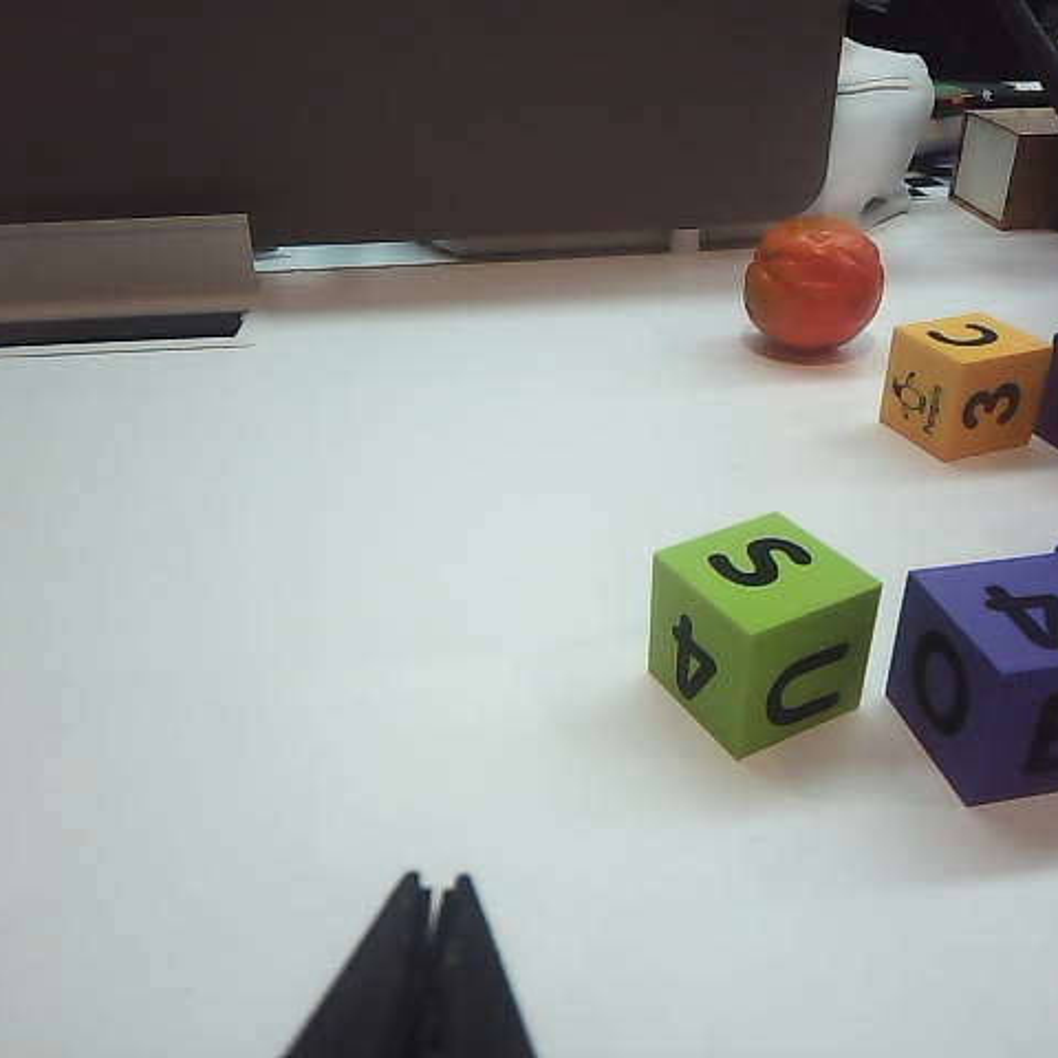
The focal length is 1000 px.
With the yellow block at (962, 386) as the destination, does the green block at (763, 631) travel closer to the camera or farther from the camera? farther
Is the yellow block at (962, 386) positioned on the right or on the left of the green block at (763, 631), as seen in the image? right
In screen terms, is the green block at (763, 631) up or down from the yellow block at (962, 386)? down
